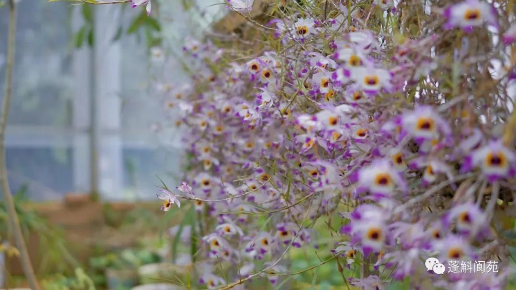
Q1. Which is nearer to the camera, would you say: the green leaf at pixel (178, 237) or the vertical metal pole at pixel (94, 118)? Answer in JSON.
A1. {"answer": "green leaf"}

